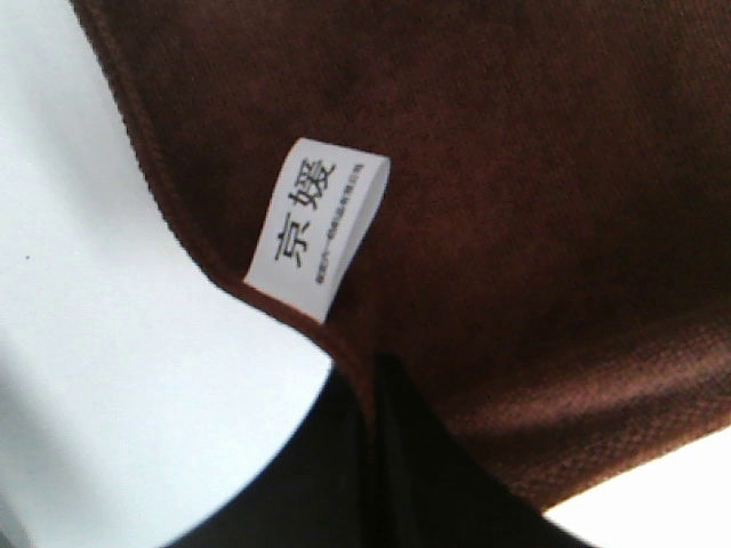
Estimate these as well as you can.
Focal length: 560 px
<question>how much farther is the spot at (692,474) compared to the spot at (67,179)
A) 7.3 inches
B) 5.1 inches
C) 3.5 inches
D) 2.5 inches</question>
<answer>D) 2.5 inches</answer>
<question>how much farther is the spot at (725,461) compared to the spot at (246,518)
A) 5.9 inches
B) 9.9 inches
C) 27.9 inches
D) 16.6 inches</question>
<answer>A) 5.9 inches</answer>
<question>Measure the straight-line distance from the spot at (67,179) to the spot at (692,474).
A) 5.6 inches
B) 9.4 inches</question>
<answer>B) 9.4 inches</answer>
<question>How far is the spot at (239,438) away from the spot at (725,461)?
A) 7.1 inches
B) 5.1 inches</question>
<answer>A) 7.1 inches</answer>
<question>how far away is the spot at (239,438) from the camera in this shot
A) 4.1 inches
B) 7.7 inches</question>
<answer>B) 7.7 inches</answer>
